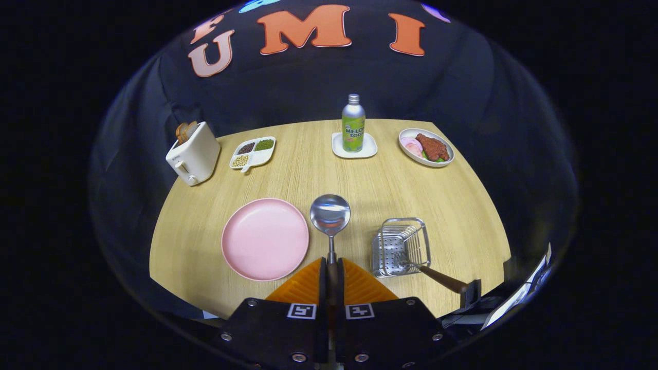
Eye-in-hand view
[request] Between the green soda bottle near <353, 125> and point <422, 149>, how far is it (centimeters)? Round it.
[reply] 25
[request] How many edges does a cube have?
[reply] A cube has 12 edges.
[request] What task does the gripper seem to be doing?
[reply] It seems to be using a metal spoon or ladle at a table set with food and dishes.
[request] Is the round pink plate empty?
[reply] Yes, it's empty.
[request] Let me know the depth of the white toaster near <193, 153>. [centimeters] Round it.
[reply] 37
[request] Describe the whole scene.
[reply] A gripper with orange fingers holds a metal spoon over a light wooden table. On the table are a pink plate, a wire basket with a handle, a green bottle on a small white dish, a divided dish, a bowl of food and a white toaster with bread. Behind it is a dark backdrop with large colourful letters.
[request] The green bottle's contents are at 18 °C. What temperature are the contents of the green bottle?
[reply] The contents of the green bottle are at 18 °C.
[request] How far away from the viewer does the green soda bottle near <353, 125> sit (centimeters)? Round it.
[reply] 40
